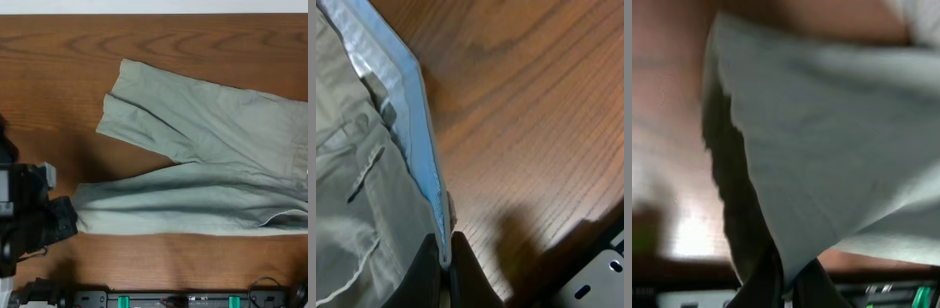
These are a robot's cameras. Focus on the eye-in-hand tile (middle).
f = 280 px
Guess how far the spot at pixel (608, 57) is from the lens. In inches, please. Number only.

9.8

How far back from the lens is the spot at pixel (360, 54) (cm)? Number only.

24.5

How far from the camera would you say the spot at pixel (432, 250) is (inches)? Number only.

3.1

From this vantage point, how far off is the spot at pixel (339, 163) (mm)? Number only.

246

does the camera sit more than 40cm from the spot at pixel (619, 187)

No.

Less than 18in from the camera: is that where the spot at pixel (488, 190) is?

Yes.

